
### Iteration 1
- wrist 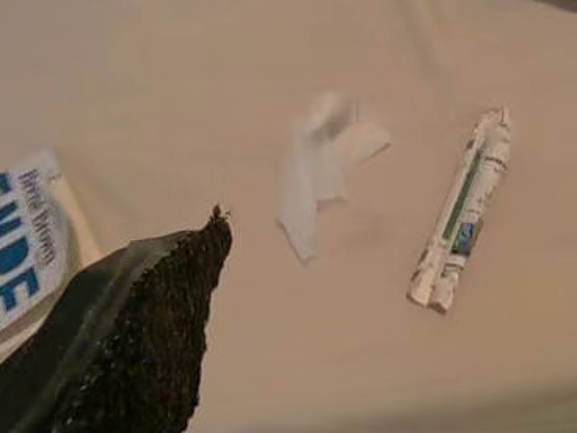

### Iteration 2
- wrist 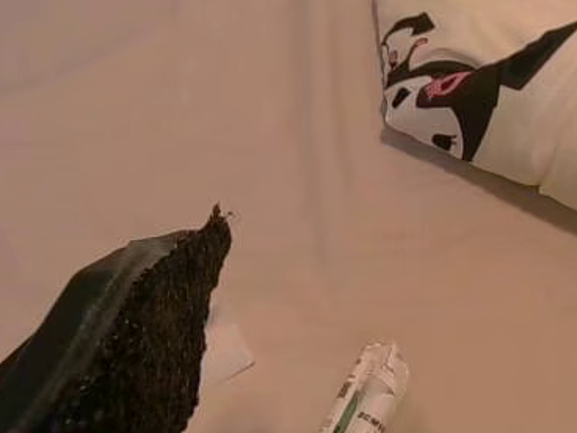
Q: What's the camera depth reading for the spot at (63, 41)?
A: It's about 21.3 inches away.
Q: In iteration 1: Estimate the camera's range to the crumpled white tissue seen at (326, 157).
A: 16.9 inches, roughly.
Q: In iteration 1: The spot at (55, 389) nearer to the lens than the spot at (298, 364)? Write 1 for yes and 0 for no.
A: 1
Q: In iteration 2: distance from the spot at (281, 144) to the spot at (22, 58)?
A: Approximately 9.4 inches.
